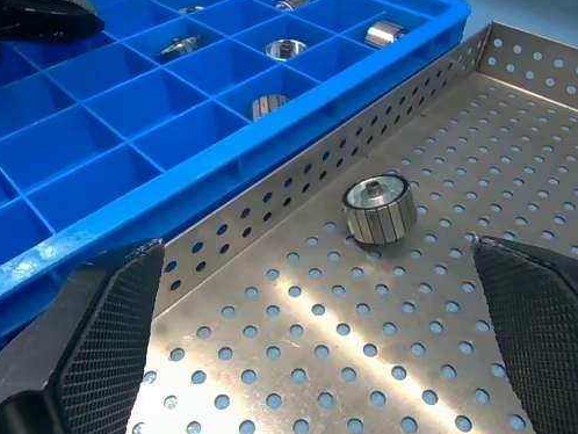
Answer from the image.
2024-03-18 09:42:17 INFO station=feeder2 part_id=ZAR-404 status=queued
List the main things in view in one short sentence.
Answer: In view are a blue divided bin, a perforated metal tray, several metal cylindrical parts and two black gripper fingers.
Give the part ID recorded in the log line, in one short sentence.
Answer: The part ID is ZAR-404.
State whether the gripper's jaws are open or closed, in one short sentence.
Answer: The gripper's jaws are open.
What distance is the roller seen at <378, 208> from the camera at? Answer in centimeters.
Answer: Approximately 23.6 cm
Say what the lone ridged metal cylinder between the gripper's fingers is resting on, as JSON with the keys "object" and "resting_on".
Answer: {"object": "ridged metal cylinder", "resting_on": "perforated metal tray"}
